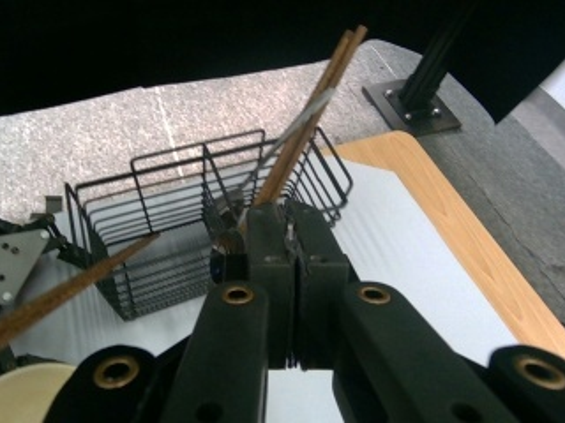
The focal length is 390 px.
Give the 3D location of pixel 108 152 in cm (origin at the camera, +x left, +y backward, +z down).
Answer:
(58.9, -124.7, -20.0)

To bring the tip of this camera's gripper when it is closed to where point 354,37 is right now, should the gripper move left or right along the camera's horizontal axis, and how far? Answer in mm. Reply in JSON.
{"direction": "right", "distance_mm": 59}

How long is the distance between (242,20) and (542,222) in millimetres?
1188

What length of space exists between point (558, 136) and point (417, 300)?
1.549 m

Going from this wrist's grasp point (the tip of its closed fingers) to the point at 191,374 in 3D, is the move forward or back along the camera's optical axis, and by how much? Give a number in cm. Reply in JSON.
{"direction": "back", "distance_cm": 6.0}

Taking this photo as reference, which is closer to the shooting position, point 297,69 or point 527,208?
point 527,208

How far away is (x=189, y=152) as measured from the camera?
4.072ft

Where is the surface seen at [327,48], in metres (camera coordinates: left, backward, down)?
(-0.153, -1.352, -0.569)

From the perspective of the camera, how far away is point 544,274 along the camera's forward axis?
126.7 centimetres

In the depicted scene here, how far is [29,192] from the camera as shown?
1114mm

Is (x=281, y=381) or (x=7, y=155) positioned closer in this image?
(x=281, y=381)

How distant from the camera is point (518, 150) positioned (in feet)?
5.112

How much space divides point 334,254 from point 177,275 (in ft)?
1.084

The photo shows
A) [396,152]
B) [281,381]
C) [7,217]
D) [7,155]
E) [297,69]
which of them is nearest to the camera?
[281,381]

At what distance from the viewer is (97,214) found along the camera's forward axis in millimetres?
409

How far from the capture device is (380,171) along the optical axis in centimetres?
51.3

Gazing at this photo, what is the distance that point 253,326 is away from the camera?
63 mm

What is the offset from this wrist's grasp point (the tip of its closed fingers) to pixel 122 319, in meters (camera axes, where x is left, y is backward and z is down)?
(0.149, -0.236, 0.096)

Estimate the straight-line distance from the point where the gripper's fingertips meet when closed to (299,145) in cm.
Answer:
23.0

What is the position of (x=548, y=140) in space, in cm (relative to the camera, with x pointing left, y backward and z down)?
(-103.9, -160.6, -28.2)

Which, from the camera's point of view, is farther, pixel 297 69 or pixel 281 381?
pixel 297 69

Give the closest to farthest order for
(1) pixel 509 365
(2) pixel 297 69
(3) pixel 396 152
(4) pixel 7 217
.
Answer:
(1) pixel 509 365 → (3) pixel 396 152 → (4) pixel 7 217 → (2) pixel 297 69

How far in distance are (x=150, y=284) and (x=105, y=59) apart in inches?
34.24

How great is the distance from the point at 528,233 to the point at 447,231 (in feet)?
3.387

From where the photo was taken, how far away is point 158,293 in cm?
37.3

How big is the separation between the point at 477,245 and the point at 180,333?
374 millimetres

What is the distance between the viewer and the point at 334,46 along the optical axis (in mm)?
1357
